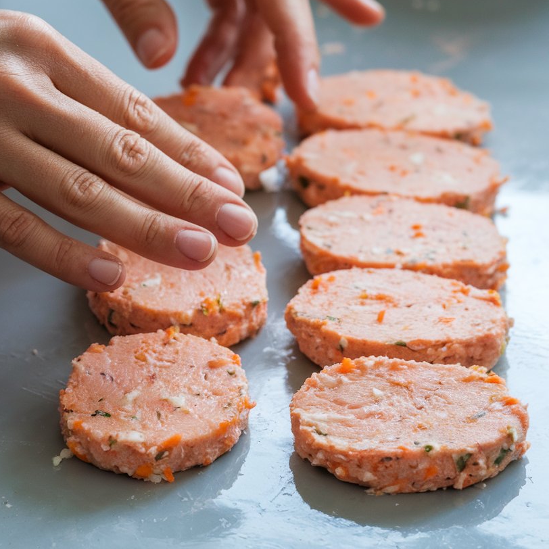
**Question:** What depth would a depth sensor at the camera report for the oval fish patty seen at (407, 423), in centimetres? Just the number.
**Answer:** 42.0

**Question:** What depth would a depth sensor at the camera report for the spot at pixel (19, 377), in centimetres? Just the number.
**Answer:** 45.5

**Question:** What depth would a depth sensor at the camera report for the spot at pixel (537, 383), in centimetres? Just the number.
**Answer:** 45.2

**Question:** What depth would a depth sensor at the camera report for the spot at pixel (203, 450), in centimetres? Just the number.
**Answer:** 42.0

